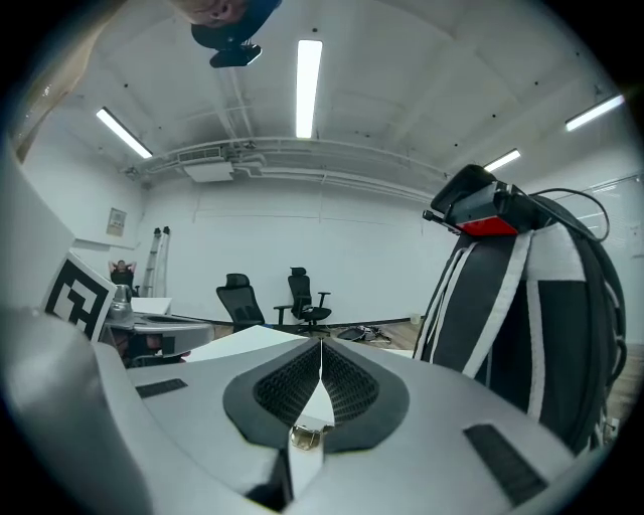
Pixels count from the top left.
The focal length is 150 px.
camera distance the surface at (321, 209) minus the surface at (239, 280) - 1.3 m
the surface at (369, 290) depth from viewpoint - 3.0 m
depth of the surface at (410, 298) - 3.1 m
